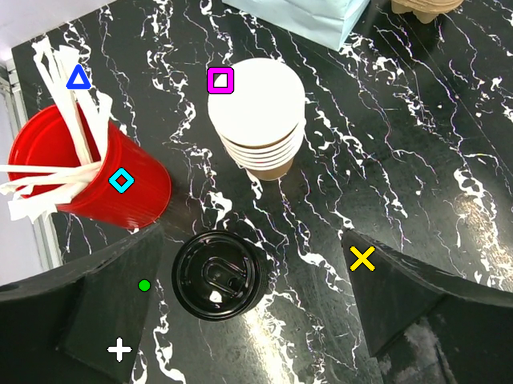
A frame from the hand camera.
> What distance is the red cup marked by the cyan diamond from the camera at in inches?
12.4 inches.
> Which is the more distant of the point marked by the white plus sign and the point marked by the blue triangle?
The point marked by the blue triangle.
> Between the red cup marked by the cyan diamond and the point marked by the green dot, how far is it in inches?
8.6 inches.
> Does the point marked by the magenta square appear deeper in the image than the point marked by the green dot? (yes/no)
Yes.
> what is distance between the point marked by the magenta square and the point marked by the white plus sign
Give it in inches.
9.7 inches.
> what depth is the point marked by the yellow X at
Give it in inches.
4.9 inches.
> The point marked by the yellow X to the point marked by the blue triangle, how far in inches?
10.8 inches.
